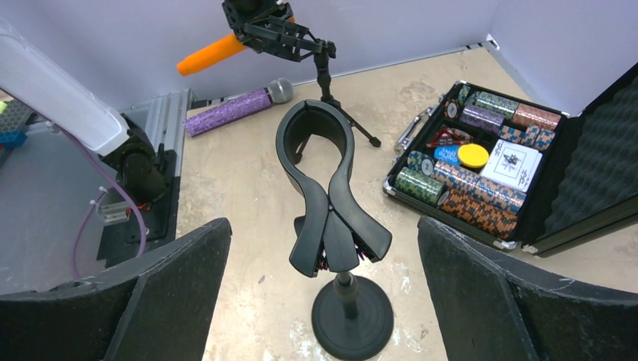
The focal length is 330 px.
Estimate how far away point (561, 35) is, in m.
0.58
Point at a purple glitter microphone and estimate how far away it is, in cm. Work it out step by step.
Position in the image: (256, 101)
Edge pixels: (185, 129), (292, 86)
Apparent size = √((292 − 185)² + (129 − 86)²) = 115 px
Real size ≈ 23.8 cm
Depth = focal length × real size ÷ apparent size = 330 × 23.8 ÷ 115 = 68.3 cm
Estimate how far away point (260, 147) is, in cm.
64.7
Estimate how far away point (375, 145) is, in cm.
60.7
